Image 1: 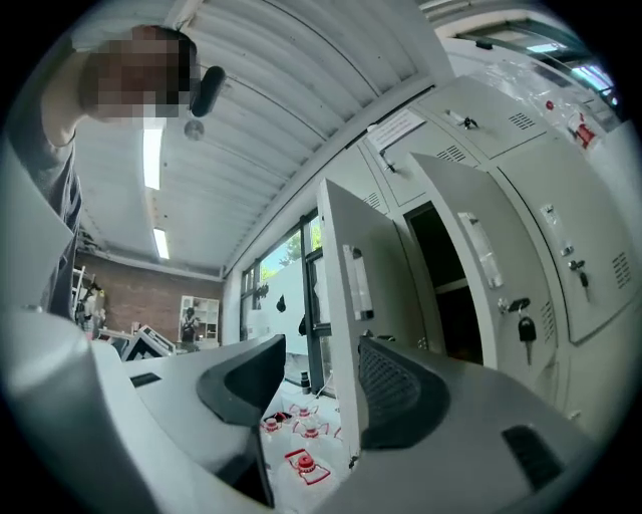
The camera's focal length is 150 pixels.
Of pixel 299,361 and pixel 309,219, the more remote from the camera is pixel 309,219.
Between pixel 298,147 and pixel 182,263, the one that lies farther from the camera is pixel 182,263.
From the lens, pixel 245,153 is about 1.44 m away.
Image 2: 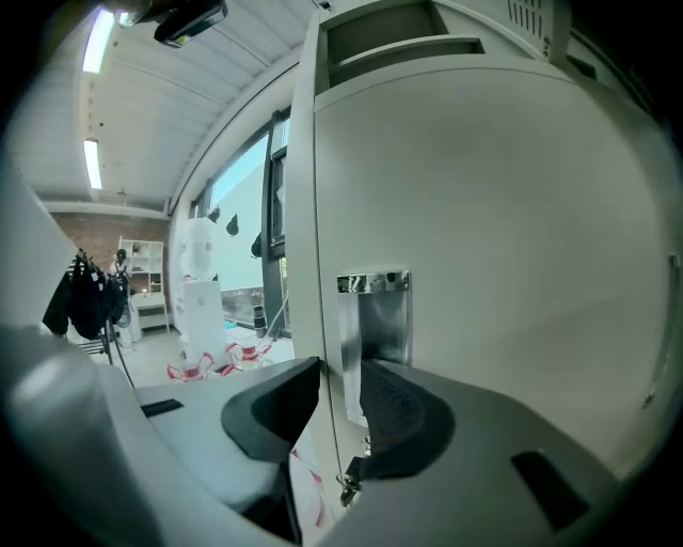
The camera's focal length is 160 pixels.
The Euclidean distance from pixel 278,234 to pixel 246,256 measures 0.52 m.
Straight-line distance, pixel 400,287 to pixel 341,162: 0.09 m.
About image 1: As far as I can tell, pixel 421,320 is 0.30 m from the camera.
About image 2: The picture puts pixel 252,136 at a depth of 1.42 m.
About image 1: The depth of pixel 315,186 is 1.69 m.
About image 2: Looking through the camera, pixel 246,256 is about 1.41 m away.
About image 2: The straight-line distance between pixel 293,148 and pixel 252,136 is 2.29 m.
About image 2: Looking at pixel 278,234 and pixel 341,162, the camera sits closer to pixel 341,162.
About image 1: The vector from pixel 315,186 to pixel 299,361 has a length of 2.13 m.
